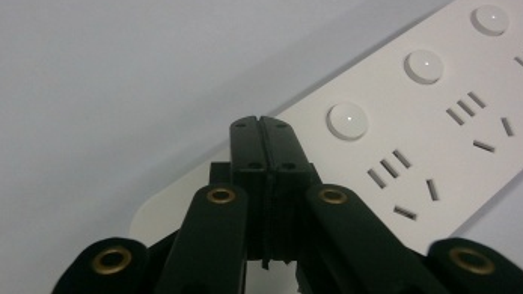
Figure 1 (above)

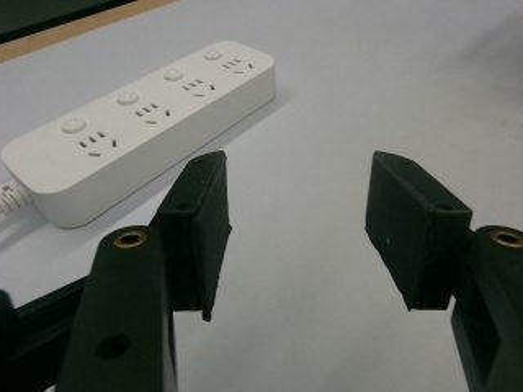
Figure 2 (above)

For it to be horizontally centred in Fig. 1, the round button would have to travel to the left.
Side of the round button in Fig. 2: left.
